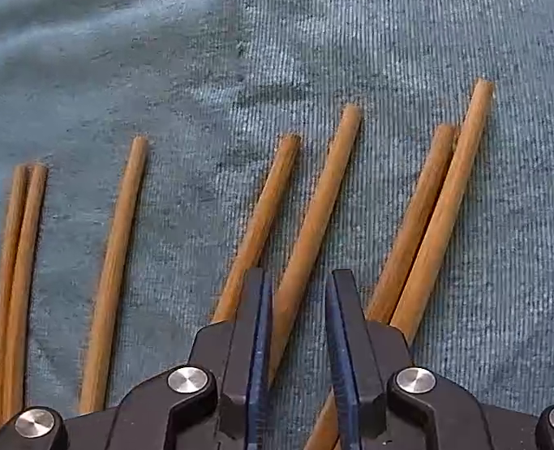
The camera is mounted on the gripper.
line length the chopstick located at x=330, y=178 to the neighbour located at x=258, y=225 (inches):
1
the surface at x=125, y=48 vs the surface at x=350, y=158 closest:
surface at x=350, y=158
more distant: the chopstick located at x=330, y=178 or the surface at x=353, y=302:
chopstick located at x=330, y=178
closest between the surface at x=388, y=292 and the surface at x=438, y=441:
surface at x=438, y=441
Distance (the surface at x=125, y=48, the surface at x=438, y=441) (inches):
6
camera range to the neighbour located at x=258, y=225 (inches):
5
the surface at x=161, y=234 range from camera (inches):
6
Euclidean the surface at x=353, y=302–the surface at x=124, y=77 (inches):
5
